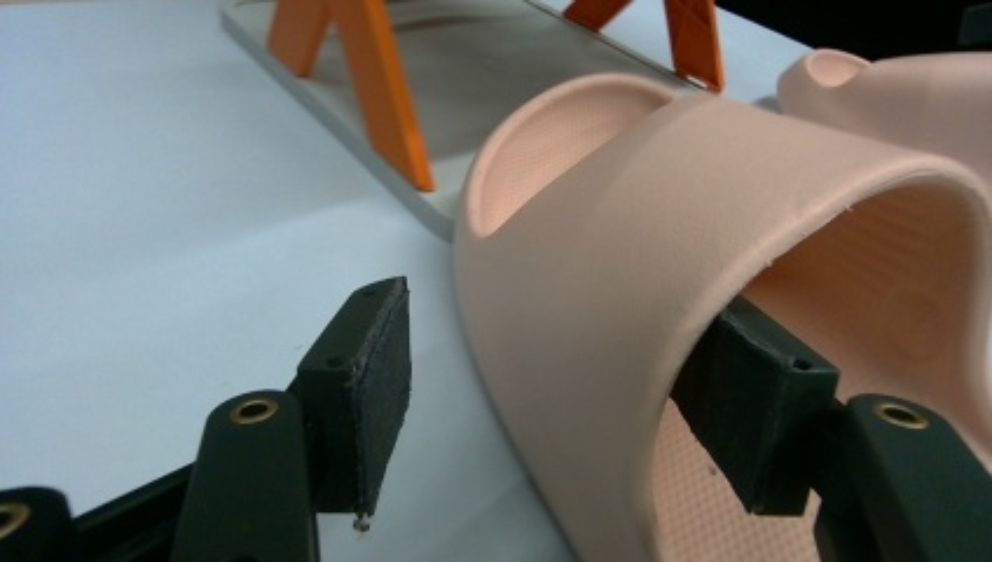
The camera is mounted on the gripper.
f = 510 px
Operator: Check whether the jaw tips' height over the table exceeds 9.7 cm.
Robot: nope
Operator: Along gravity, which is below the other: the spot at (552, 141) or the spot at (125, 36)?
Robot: It's the spot at (125, 36).
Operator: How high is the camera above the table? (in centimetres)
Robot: It's 13.1 cm up.
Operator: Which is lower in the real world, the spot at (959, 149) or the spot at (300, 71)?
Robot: It's the spot at (300, 71).
